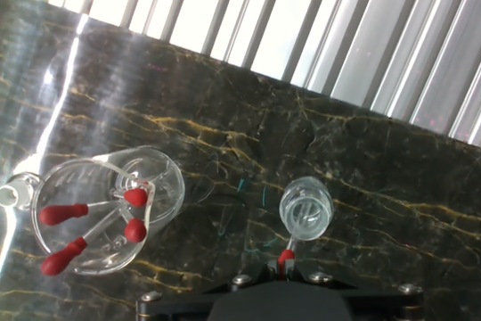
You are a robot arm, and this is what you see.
[INFO] the small vial at <305, 206> camera depth (cm): 31.4
[INFO] the red bulb at <135, 230> camera distance (cm): 26.6
[INFO] the small vial at <305, 206> physical width (cm): 4.4
